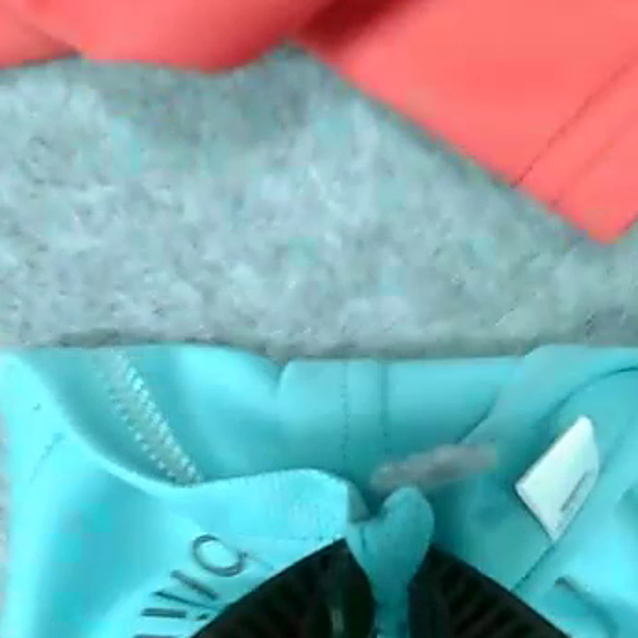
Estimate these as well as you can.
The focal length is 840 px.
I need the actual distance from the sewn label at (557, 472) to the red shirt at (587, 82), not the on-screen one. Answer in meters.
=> 0.063 meters
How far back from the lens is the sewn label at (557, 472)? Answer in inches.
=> 5.7 inches
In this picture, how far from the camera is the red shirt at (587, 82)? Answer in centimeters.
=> 13.1 centimeters
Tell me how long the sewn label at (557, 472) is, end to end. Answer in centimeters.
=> 1.6 centimeters
